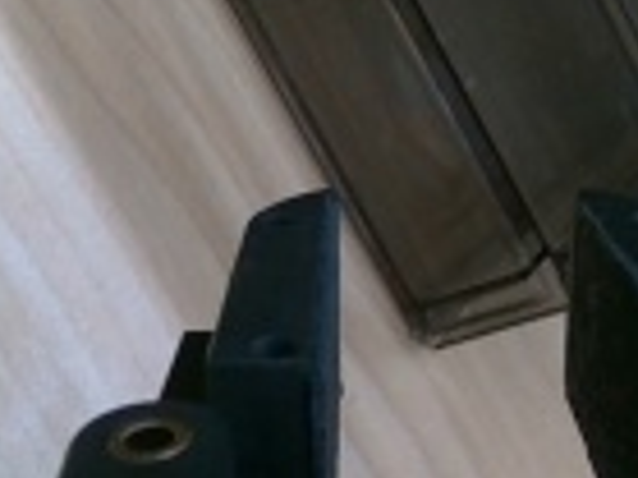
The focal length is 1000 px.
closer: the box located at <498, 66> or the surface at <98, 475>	surface at <98, 475>
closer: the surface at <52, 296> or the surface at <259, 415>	surface at <259, 415>
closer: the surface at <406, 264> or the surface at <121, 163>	surface at <121, 163>
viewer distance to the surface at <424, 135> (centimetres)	18
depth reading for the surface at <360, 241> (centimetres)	20
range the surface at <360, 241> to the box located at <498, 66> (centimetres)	5
